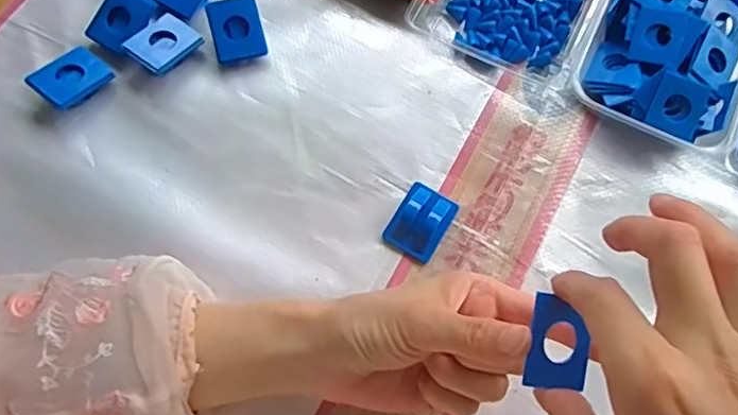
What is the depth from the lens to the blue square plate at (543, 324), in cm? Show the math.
Edges: (552, 293), (536, 389)
Physical size across the line of sight ≈ 4.3 cm
Size in the image = √((552 − 536)² + (389 − 293)²) = 97 px
Focal length ≈ 610 px
Distance = focal length × physical size ÷ size in the image = 610 × 4.3 ÷ 97 = 27.0 cm
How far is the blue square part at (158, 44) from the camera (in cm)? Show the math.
Edges: (138, 64), (189, 24)
Physical size across the line of sight ≈ 4.4 cm
Size in the image = √((189 − 138)² + (64 − 24)²) = 65 px
Distance = focal length × physical size ÷ size in the image = 610 × 4.4 ÷ 65 = 41.3 cm
